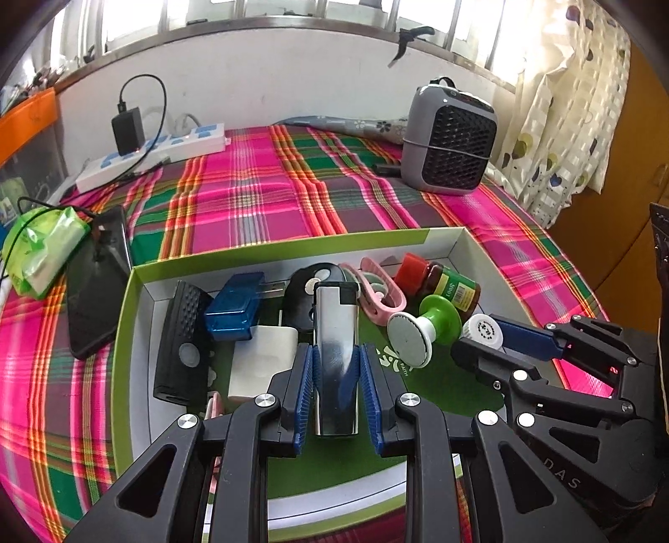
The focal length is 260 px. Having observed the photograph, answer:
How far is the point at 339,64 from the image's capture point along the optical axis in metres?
0.332

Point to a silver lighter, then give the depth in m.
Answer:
(337,334), 0.118 m

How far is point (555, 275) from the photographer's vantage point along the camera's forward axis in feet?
0.735

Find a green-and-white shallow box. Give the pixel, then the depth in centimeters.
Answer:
(138, 276), 12.3 centimeters

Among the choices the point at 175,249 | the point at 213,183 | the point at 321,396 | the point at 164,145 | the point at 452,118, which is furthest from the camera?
the point at 164,145

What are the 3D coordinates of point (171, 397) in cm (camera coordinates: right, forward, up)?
(-7.5, 9.4, -5.2)

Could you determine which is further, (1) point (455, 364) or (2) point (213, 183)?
(2) point (213, 183)

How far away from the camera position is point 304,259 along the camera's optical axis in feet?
0.519

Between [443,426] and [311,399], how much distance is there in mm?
67

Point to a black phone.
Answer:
(98, 288)

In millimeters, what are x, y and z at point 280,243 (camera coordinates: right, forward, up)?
(-30, 145, 23)

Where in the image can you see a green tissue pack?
(42, 251)

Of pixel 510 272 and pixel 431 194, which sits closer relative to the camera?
pixel 510 272

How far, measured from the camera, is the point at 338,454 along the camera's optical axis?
106 mm

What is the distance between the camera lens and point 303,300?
14.3 centimetres

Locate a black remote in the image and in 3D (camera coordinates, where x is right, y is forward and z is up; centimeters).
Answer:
(184, 347), at (-7.2, 10.7, -3.0)

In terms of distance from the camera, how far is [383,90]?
38.5 cm

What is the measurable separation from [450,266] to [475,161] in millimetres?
148

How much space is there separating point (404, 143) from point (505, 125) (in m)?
0.449

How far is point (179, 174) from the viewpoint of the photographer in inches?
9.80

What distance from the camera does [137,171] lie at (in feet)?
0.828

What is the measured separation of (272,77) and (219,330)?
436 millimetres

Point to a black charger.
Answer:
(128, 131)
